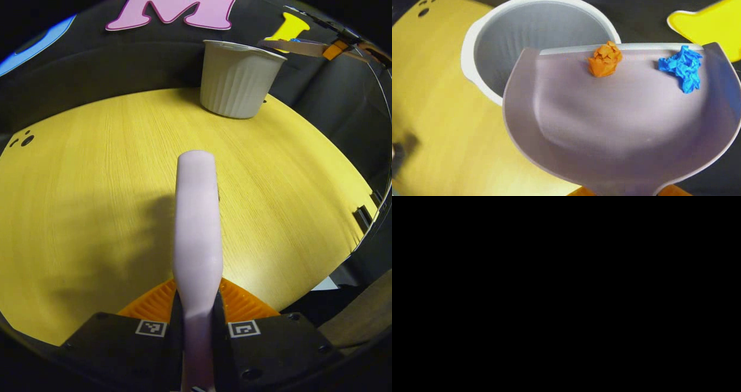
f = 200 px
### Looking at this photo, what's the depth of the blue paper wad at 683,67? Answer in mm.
About 148 millimetres

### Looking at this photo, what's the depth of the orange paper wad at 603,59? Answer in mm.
About 176 millimetres

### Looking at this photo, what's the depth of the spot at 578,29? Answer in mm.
About 336 millimetres

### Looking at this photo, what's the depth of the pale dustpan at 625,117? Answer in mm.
About 161 millimetres

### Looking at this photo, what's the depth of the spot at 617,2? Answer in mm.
About 266 millimetres

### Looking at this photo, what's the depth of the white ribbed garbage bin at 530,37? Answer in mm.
About 356 millimetres

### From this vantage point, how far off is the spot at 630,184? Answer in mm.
About 110 millimetres

